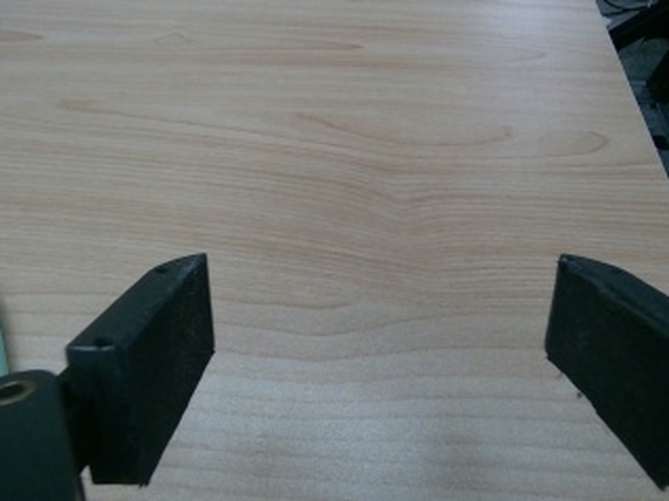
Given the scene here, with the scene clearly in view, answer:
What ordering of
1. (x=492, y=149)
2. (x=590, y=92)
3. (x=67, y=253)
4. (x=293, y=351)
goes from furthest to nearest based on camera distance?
(x=590, y=92) > (x=492, y=149) > (x=67, y=253) > (x=293, y=351)

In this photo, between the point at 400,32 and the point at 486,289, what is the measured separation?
0.16 m

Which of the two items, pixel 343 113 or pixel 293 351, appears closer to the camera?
pixel 293 351

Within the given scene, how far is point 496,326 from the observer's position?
0.15m

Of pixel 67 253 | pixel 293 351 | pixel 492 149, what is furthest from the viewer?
pixel 492 149

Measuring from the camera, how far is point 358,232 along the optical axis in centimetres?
17.5

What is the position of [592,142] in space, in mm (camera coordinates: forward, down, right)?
(199, -48, 115)

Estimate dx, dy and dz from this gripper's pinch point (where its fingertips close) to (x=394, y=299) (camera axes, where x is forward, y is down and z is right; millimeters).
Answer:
(47, 11, 10)

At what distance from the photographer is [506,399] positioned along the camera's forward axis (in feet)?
0.46

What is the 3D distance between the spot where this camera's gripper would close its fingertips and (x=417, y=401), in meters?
0.05

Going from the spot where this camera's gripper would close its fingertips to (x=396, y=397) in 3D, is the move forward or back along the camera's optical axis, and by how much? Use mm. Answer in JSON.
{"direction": "forward", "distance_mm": 28}

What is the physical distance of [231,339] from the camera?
152 millimetres

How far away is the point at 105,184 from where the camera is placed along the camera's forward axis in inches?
7.53

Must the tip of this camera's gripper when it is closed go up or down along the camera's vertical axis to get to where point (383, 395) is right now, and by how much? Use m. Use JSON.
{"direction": "down", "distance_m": 0.039}

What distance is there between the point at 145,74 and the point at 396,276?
0.17 metres

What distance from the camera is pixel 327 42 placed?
244mm

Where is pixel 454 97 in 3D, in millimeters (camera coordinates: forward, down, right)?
(218, -74, 58)

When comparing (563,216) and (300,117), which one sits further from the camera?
(300,117)

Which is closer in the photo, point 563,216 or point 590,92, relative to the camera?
point 563,216

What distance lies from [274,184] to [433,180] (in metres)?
0.07

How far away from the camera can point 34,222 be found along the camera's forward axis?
0.18 m

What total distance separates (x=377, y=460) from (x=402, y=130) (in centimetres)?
13.9

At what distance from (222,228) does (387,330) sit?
0.246 feet

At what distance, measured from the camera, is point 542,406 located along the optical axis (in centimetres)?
13.8

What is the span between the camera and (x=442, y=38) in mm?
245

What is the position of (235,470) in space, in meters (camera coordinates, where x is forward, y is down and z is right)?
(0.130, 0.063, -0.028)

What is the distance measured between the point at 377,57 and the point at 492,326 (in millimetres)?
155
